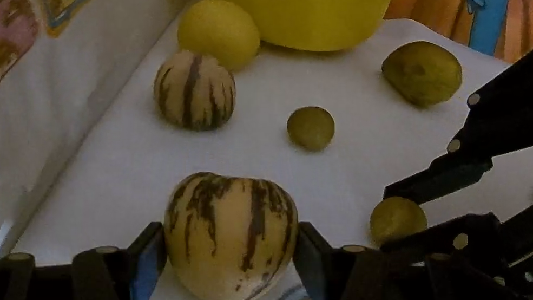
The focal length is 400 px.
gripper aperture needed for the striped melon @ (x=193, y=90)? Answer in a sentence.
The span of the striped melon @ (x=193, y=90) from edge to edge is 5.0 cm.

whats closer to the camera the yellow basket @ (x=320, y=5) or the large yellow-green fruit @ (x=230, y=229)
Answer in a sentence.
Checking the yellow basket @ (x=320, y=5) against the large yellow-green fruit @ (x=230, y=229), the one with less depth is the large yellow-green fruit.

